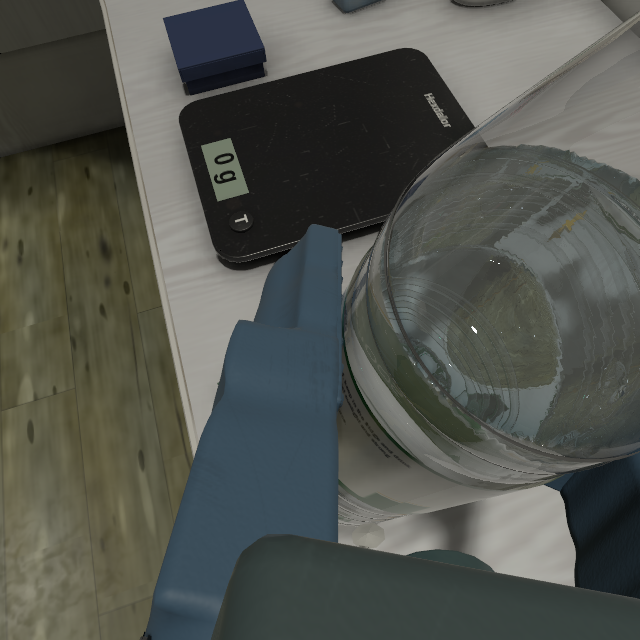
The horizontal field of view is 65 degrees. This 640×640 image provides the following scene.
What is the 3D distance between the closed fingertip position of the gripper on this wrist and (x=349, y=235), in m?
0.230

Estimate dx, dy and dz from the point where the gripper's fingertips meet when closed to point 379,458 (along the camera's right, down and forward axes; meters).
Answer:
(0.010, 0.041, -0.044)

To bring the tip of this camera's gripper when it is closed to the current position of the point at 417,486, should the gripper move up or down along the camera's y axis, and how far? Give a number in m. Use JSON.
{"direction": "down", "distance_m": 0.047}

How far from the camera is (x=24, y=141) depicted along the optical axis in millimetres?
1482

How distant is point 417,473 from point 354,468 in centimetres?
2.5

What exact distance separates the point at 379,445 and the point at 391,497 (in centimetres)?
2.7

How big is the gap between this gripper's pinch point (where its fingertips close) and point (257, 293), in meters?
0.209

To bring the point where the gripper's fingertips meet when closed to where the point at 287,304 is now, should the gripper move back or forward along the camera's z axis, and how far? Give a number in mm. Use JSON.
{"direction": "back", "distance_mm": 38}

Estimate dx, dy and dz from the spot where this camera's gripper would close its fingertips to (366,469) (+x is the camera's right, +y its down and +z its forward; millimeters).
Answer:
(8, 46, -34)

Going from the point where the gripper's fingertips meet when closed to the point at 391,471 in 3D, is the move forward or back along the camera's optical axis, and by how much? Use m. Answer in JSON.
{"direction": "back", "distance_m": 0.043}

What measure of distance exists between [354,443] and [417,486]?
16 mm

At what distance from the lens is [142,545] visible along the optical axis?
38.92 inches

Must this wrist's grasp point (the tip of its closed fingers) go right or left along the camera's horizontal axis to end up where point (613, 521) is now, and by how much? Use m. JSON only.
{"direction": "right", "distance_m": 0.054}

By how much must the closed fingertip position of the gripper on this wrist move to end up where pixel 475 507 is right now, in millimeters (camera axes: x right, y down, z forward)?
(84, 117, 133)

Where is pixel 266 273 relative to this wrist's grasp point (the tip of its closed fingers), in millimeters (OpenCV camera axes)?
(-41, -21, 211)

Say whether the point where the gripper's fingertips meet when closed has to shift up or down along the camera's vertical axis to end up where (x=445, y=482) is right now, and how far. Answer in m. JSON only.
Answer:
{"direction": "down", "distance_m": 0.043}

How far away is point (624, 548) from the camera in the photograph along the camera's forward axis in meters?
0.091

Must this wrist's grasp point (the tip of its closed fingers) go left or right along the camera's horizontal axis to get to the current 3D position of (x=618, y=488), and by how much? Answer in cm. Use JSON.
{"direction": "right", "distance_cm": 5.7}

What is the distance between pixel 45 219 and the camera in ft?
4.538

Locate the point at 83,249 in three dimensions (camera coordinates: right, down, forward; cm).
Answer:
(-62.2, -18.5, 133.0)
